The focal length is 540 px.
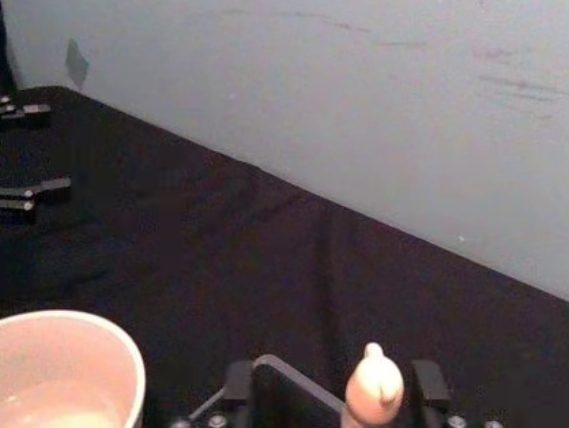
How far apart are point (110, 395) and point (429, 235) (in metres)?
0.31

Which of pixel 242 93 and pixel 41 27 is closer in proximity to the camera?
pixel 242 93

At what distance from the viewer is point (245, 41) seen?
547 mm

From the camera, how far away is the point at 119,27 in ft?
2.26

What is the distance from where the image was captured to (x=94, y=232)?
20.25 inches

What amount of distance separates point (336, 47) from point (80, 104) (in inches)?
18.16

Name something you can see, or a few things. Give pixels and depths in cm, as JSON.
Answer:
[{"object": "holder", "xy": [285, 409], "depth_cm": 21.5}, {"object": "spoon", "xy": [369, 409], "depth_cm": 16.0}]

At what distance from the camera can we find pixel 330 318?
0.41m

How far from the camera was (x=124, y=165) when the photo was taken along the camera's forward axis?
62.7 centimetres

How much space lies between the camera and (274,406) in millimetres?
220

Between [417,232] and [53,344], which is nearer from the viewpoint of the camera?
[53,344]

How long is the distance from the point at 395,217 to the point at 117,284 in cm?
25.8

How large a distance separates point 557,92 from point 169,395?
0.33 m

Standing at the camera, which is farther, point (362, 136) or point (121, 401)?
point (362, 136)

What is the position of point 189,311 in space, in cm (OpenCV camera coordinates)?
(-7.3, 7.5, 41.9)

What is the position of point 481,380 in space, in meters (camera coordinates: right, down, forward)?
(0.134, 0.113, 0.358)

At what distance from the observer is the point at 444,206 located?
0.47 metres

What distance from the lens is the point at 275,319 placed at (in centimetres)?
40.9
